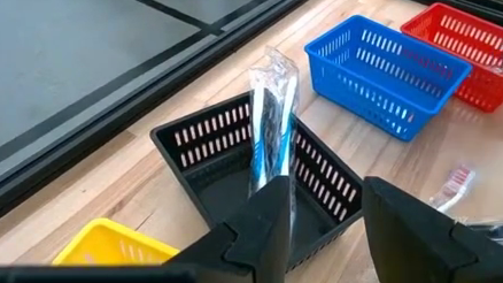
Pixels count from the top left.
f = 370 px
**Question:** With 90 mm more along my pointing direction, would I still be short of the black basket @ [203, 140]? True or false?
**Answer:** True.

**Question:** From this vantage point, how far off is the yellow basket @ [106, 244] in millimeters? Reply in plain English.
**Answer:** Close to 239 mm.

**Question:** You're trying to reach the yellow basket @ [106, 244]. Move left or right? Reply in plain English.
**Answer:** Going by the photo, left.

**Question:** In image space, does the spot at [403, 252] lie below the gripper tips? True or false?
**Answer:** True.

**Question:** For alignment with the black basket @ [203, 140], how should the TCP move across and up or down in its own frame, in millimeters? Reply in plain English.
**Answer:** The gripper should go 92 mm left and 65 mm down.

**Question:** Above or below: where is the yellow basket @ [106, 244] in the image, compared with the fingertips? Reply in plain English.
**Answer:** The yellow basket @ [106, 244] appears below the fingertips in the image.

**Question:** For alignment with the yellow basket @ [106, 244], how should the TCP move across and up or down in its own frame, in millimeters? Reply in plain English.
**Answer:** Move 133 mm left and 95 mm down.

